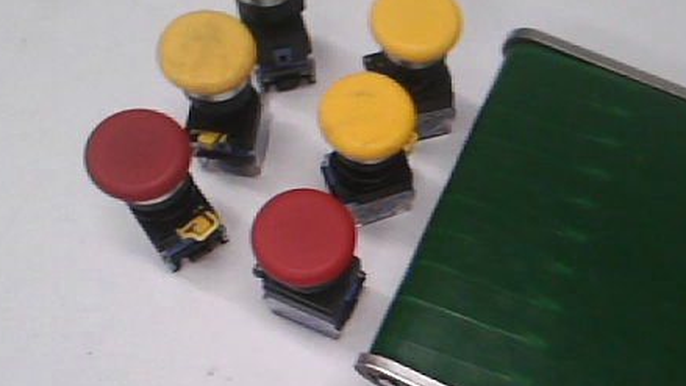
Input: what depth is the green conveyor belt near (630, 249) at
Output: about 29.3 cm
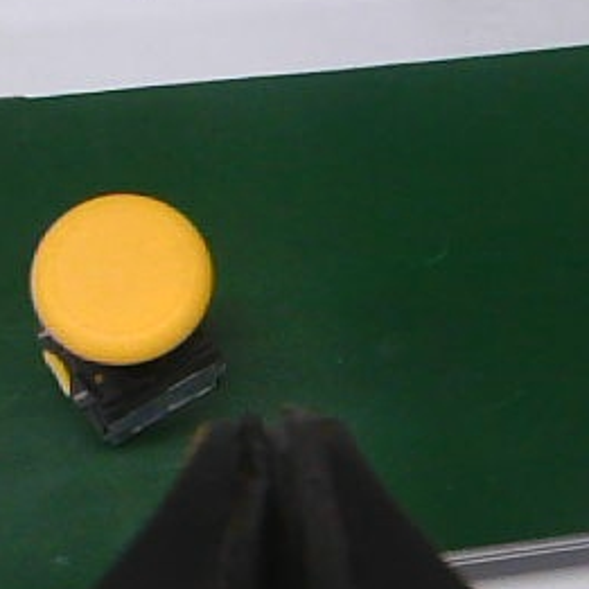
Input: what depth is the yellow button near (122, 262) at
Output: about 24.8 cm
